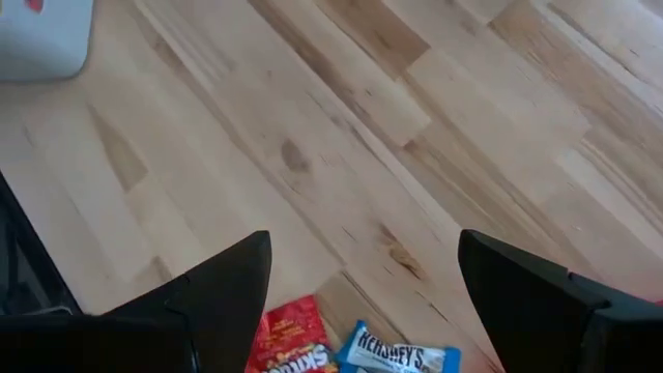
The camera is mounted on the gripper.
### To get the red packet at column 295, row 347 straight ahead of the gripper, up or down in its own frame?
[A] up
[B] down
B

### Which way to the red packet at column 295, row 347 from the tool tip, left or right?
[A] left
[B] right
A

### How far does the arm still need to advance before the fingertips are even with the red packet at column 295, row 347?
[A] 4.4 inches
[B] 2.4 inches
A

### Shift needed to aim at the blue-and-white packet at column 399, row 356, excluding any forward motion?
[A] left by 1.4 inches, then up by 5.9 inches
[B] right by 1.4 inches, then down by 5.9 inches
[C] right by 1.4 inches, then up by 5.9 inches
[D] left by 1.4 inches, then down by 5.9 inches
B

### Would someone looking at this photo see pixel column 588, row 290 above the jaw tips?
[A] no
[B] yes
A

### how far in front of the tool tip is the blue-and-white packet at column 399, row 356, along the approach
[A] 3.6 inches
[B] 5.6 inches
A

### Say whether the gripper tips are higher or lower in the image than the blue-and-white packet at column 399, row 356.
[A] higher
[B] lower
A

